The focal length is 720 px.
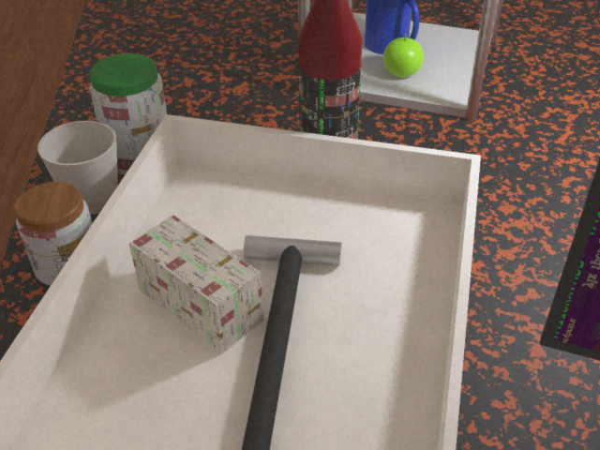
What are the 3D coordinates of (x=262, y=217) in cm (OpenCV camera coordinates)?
(-4.5, -0.9, 89.4)

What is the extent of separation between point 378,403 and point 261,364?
0.119m

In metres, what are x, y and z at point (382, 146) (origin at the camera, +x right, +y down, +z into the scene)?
(0.101, -0.095, 0.879)

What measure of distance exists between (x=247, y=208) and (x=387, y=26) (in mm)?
421

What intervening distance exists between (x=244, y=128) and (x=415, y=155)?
0.216 m

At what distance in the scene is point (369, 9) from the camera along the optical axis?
3.725 feet

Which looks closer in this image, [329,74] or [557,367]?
[557,367]

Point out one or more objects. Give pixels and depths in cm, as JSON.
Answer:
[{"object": "jar", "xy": [52, 226], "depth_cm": 75.5}, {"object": "mug", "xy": [389, 22], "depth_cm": 112.9}, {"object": "hammer", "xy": [278, 323], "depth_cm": 73.5}, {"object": "box", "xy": [198, 282], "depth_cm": 71.3}]

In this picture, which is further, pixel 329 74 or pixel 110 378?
pixel 329 74

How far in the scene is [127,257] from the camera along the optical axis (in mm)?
846

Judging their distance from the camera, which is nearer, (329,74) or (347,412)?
(347,412)

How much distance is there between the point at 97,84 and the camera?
34.46 inches

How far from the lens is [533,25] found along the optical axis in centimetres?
126.9

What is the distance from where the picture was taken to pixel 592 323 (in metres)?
0.544

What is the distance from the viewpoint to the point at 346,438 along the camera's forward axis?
665mm

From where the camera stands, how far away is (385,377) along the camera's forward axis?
0.715m

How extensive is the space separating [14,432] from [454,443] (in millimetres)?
395

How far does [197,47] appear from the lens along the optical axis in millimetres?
1219
